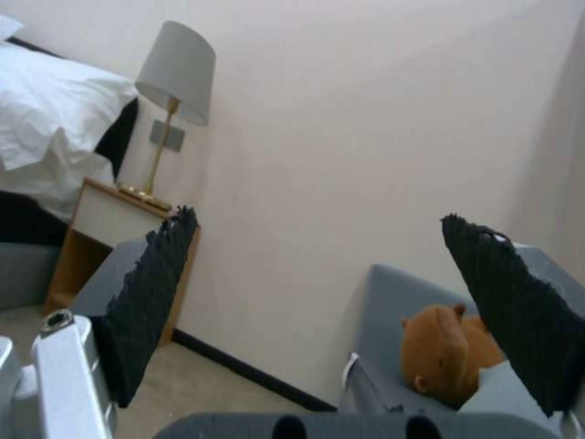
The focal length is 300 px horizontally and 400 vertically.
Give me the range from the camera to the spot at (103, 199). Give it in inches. 46.5
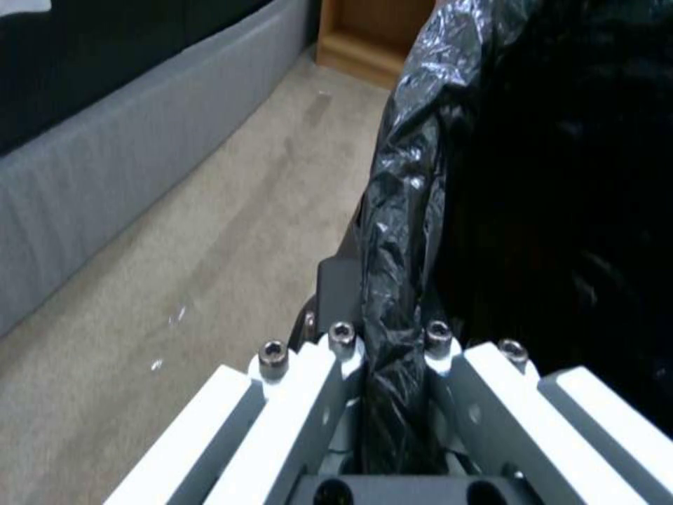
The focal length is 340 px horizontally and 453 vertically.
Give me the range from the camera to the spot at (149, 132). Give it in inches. 23.9
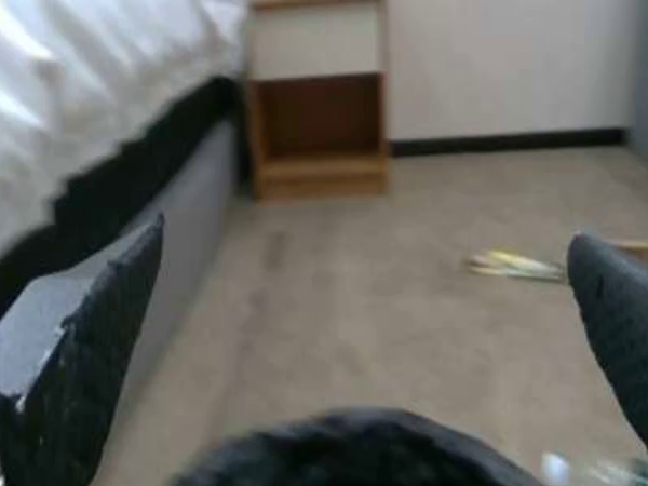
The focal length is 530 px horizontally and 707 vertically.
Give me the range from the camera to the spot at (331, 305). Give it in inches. 42.8
